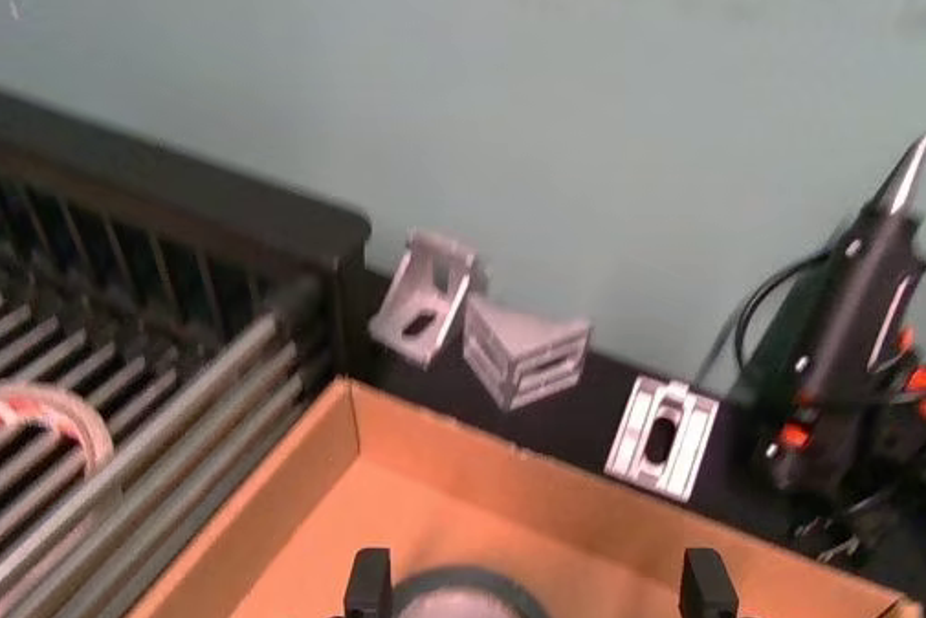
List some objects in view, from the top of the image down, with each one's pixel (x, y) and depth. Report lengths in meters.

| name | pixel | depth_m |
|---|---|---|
| silver metal bracket | [431, 283] | 0.346 |
| silver metal bracket | [519, 358] | 0.292 |
| silver metal bracket | [661, 441] | 0.287 |

